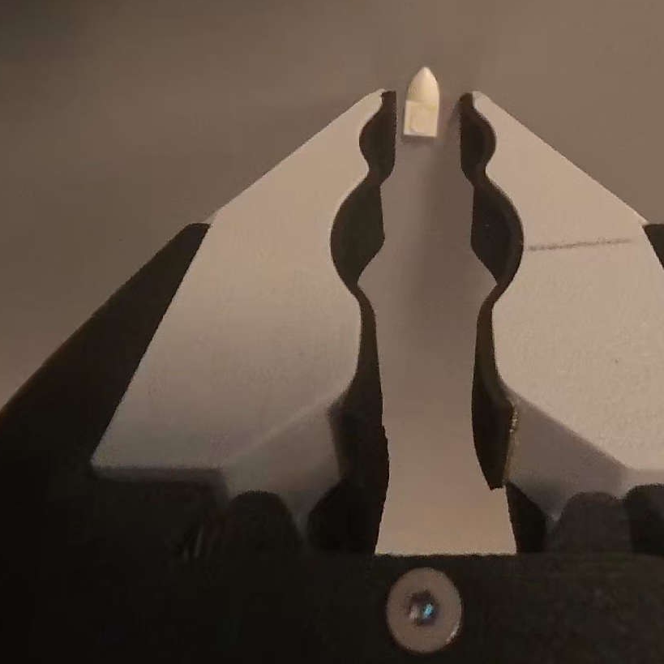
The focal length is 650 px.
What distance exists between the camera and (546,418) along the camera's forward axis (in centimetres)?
7.1

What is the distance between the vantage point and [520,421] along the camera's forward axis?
7.2 centimetres

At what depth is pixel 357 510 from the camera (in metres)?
0.237

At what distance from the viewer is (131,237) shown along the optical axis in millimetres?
183

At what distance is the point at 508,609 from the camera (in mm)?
56

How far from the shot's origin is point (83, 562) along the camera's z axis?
68 mm

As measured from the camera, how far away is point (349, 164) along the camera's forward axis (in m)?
0.106
